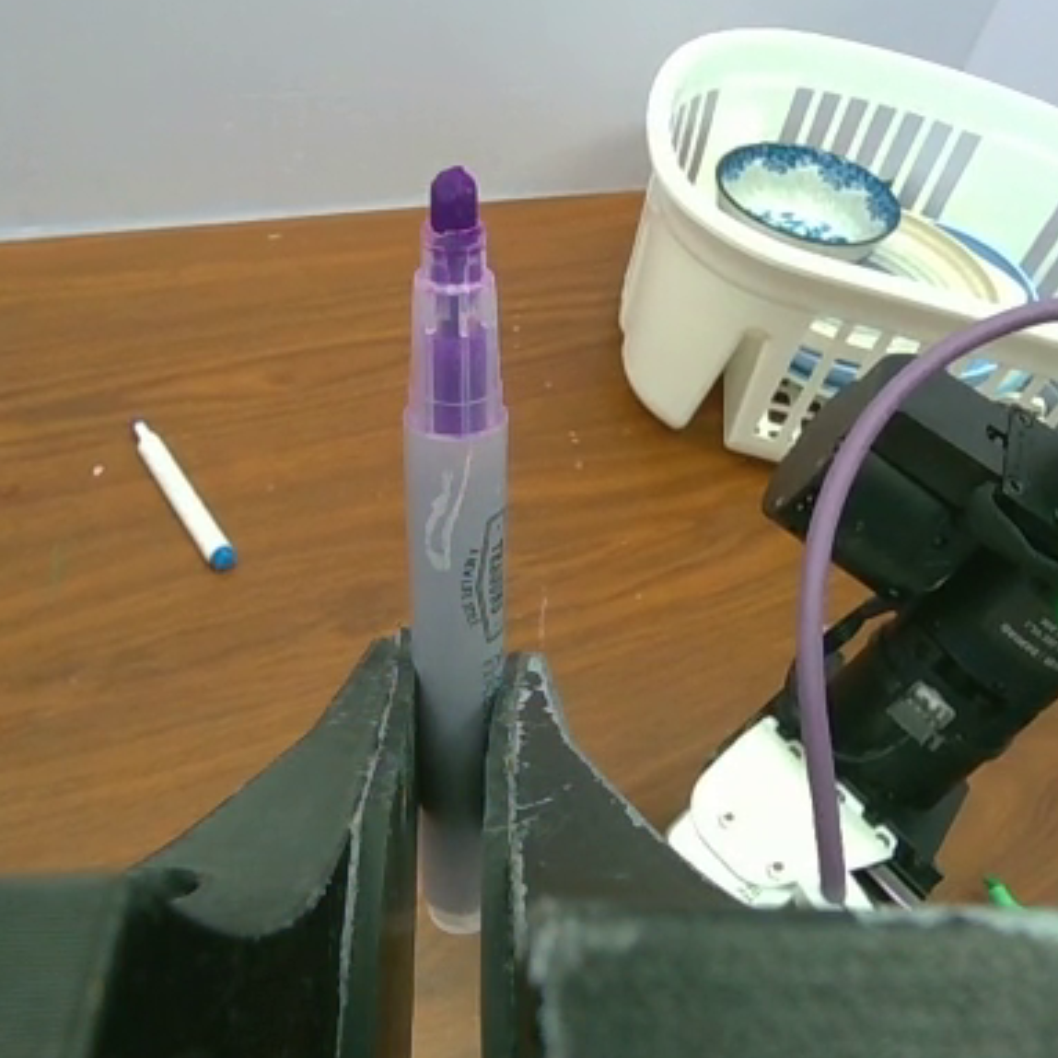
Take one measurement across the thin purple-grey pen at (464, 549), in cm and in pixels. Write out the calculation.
True size: about 1.0 cm
Edge pixels: (410, 549), (504, 549)
Apparent size = 504 - 410 = 94 px
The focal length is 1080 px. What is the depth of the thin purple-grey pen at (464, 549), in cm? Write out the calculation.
Distance from the camera = focal length * true size / apparent size = 1080 * 1.0 / 94 = 11.5 cm
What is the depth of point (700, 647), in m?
0.563
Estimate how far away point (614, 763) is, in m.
0.503
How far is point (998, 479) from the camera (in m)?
0.313
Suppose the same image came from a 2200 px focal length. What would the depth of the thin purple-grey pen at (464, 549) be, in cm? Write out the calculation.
Distance from the camera = focal length * true size / apparent size = 2200 * 1.0 / 94 = 23.4 cm
